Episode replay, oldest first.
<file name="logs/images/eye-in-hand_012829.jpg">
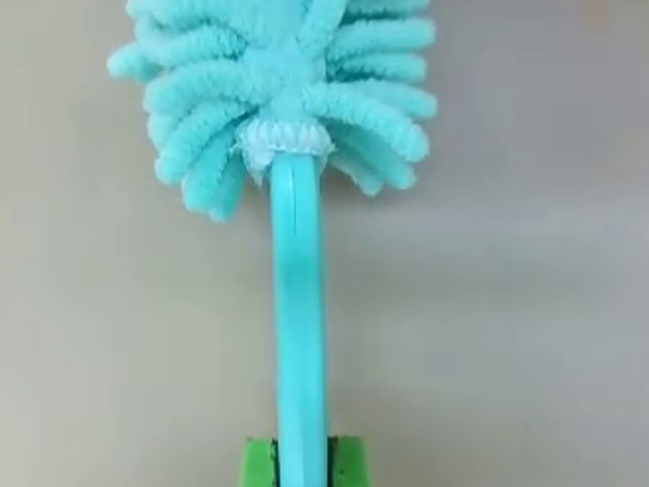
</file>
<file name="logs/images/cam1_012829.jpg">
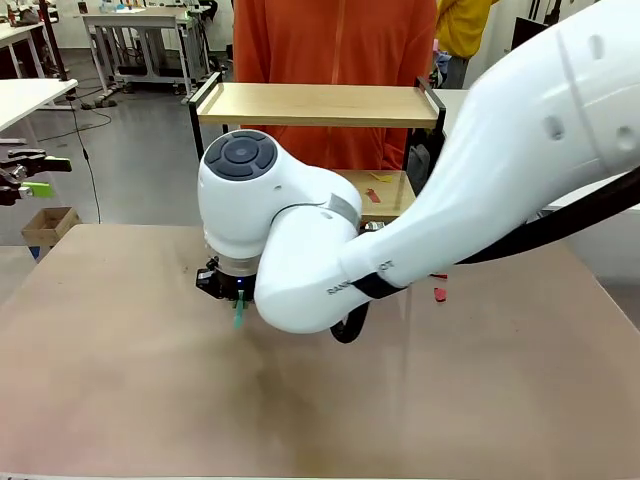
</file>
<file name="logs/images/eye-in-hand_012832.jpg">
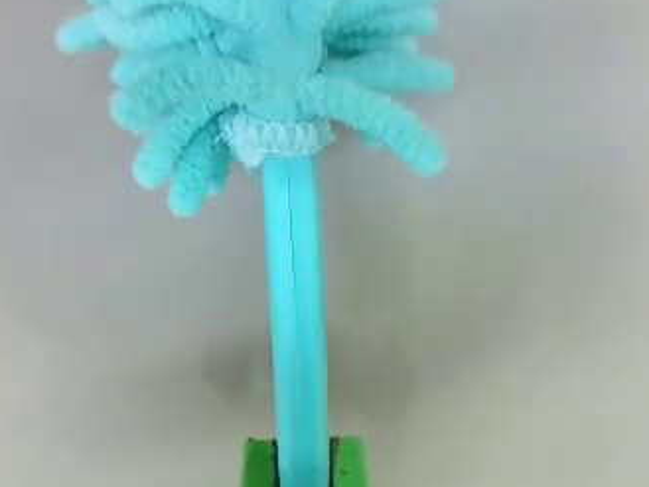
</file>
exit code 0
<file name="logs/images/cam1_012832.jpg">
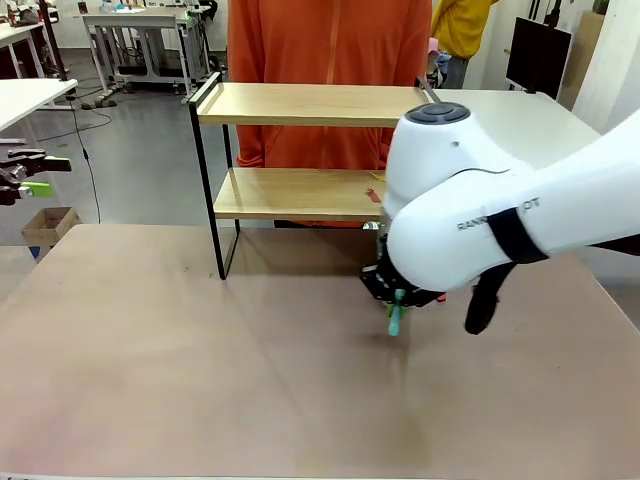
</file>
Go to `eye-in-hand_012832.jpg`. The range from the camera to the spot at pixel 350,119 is 13 centimetres.
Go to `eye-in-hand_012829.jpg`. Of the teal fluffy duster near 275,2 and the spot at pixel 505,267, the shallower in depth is the teal fluffy duster near 275,2.
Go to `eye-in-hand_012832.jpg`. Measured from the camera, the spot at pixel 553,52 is 21 centimetres away.
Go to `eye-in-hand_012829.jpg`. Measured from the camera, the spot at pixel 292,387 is 12 centimetres away.
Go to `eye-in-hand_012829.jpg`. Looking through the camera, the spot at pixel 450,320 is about 23 centimetres away.
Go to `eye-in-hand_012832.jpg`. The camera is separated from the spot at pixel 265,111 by 12 centimetres.
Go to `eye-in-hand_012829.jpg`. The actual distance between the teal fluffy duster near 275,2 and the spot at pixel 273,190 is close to 3 centimetres.
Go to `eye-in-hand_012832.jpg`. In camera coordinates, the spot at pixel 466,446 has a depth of 23 centimetres.
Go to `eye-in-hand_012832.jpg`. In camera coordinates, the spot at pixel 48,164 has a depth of 21 centimetres.
